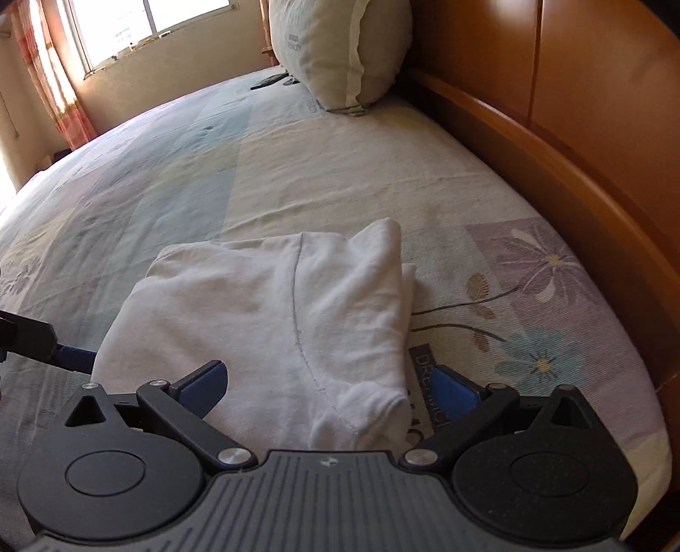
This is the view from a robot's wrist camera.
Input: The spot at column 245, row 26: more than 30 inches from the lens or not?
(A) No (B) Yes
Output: B
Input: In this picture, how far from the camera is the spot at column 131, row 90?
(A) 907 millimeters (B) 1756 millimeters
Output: B
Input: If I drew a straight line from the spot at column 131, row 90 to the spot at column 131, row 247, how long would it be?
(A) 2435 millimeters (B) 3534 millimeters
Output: A
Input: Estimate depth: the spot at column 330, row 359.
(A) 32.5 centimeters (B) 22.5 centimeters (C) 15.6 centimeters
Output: C
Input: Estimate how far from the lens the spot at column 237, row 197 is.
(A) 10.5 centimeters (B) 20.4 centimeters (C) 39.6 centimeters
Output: C
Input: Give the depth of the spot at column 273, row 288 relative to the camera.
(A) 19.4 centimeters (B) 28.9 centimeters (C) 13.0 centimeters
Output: A
